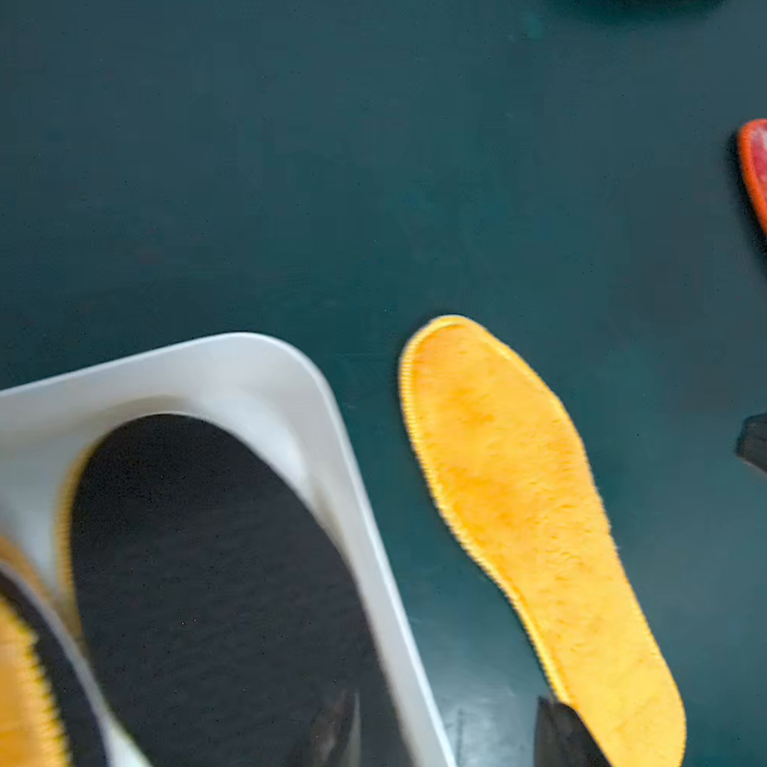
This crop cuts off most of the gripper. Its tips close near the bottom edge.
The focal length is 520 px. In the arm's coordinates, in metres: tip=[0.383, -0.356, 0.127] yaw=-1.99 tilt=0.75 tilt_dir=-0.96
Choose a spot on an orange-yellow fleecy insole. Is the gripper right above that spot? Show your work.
Orange-yellow fleecy insole: pixel (496, 443)
Going straight down, the gripper lands at: (338, 642)
Error right in the image ≈ 0.073 m
Error up in the image ≈ 0.072 m
Image right, in the arm's axes = (cos(yaw), sin(yaw)) = (cos(-1.99), sin(-1.99)) = (-0.407, -0.913)
Image up, in the arm's axes = (-sin(yaw), cos(yaw)) = (0.913, -0.407)
Move = error right × image right + error up × image up = 0.073 × (-0.407, -0.913) + 0.072 × (0.913, -0.407) = (0.036, -0.096) m
Target = tip + move = (0.383, -0.356) + (0.036, -0.096) = (0.419, -0.452) m
Distance to move = √(0.036² + (-0.096)²) = 0.103 m
Lined up (within 0.02 m)? 0.103 ≥ 0.02, so no
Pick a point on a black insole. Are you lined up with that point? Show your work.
Black insole: pixel (215, 590)
Going straight down, the gripper lands at: (338, 642)
Error right in the image ≈ -0.040 m
Error up in the image ≈ 0.018 m
Image right, in the arm's axes = (cos(yaw), sin(yaw)) = (cos(-1.99), sin(-1.99)) = (-0.407, -0.913)
Image up, in the arm's axes = (-sin(yaw), cos(yaw)) = (0.913, -0.407)
Move = error right × image right + error up × image up = -0.040 × (-0.407, -0.913) + 0.018 × (0.913, -0.407) = (0.033, 0.029) m
Target = tip + move = (0.383, -0.356) + (0.033, 0.029) = (0.416, -0.327) m
Distance to move = √(0.033² + 0.029²) = 0.044 m
Lined up (within 0.02 m)? 0.044 ≥ 0.02, so no
